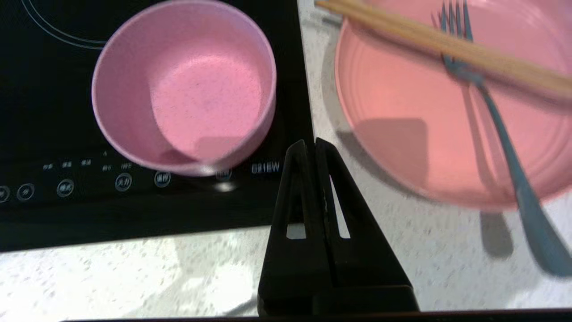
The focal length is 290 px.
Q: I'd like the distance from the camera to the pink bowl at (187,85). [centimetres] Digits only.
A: 23.2
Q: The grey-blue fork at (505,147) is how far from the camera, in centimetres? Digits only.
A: 19.4
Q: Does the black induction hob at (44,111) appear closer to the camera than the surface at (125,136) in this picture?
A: no
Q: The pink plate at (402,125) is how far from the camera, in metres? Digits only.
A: 0.208
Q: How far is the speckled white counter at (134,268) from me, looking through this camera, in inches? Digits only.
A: 8.0
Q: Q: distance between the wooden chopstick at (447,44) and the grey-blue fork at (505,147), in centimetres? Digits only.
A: 8.1
